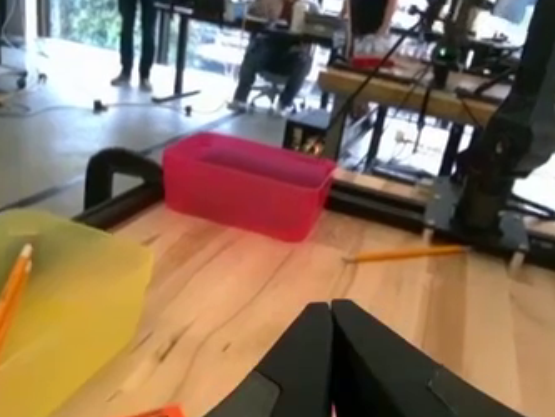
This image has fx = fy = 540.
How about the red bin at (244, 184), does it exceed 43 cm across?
Nope
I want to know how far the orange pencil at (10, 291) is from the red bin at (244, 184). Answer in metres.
~0.274 m
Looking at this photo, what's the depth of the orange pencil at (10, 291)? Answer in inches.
~14.7 in
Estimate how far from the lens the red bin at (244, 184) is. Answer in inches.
~23.0 in
